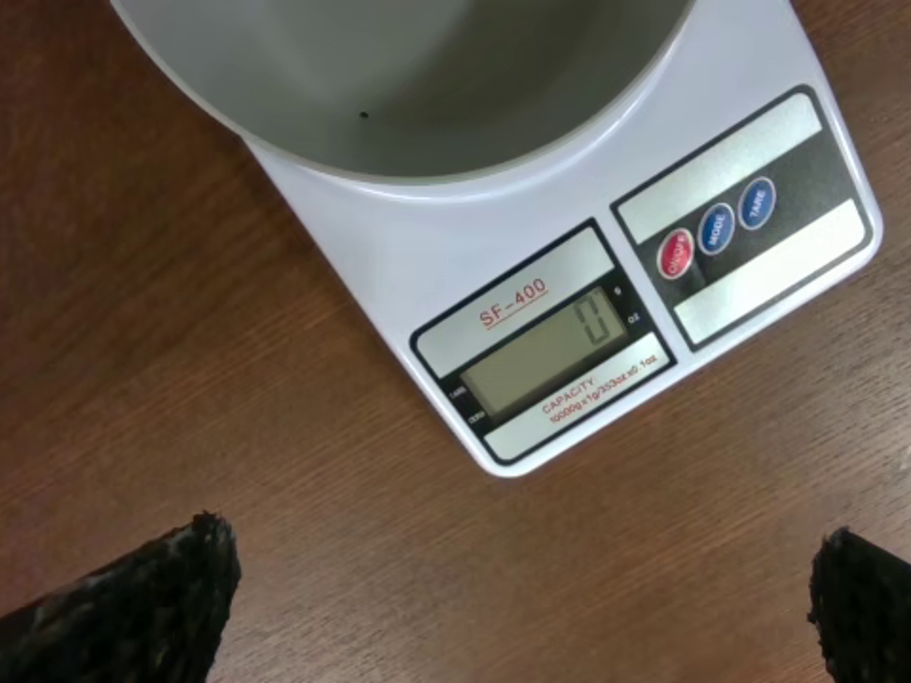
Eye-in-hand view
**Question:** In the end effector frame, what up/down move lines me up with the white scale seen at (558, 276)? Use centimetres. Answer in JSON. Positive means down.
**Answer:** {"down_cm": -0.7}

**Question:** Camera-to-white scale range? Use centimetres. Answer in JSON.
**Answer:** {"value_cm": 19.0}

**Question:** side-to-side offset of the white scale from fingertips
Use centimetres. Answer in JSON. Positive means right.
**Answer:** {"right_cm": 0.8}

